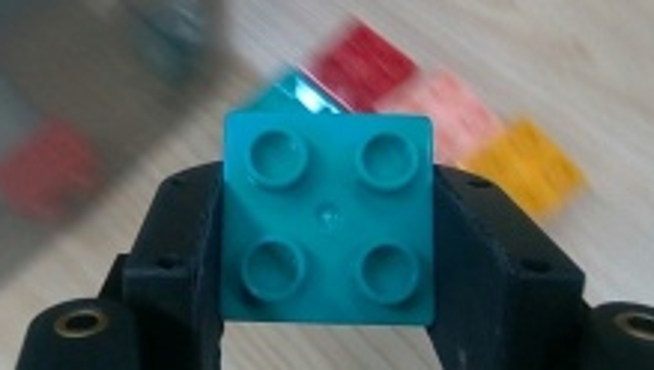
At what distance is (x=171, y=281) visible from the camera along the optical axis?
7.4 centimetres

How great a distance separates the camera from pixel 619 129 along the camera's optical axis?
25.5cm

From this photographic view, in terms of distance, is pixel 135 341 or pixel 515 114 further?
pixel 515 114

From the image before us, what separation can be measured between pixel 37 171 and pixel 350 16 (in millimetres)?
143

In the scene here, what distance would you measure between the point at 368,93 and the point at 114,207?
10.3 centimetres

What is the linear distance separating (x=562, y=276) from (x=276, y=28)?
0.21 metres

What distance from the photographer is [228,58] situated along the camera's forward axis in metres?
0.26

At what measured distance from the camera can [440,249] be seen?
10.0 centimetres

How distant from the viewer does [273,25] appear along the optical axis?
268 millimetres

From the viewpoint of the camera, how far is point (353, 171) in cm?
10.7

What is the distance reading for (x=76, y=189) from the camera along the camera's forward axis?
0.21 m

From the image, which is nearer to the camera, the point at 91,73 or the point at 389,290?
the point at 389,290

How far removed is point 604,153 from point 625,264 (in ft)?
0.14

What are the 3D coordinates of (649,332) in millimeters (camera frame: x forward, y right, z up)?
(75, 35, -16)

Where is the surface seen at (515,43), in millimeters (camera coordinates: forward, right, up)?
(267, 74, 56)

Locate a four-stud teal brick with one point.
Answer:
(329, 219)

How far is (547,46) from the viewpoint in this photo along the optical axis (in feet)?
0.88

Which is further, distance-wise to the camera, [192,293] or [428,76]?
[428,76]
